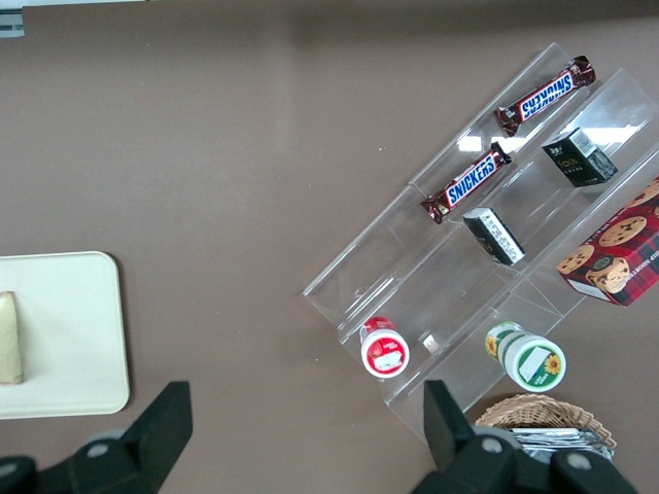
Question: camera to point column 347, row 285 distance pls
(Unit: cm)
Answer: 61.5 cm

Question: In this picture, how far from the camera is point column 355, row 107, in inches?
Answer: 23.5 in

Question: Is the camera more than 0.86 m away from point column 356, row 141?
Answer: No

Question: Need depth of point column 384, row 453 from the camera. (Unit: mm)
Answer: 636 mm

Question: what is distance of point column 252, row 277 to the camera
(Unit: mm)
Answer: 610 mm

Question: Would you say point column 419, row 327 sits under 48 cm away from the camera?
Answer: No

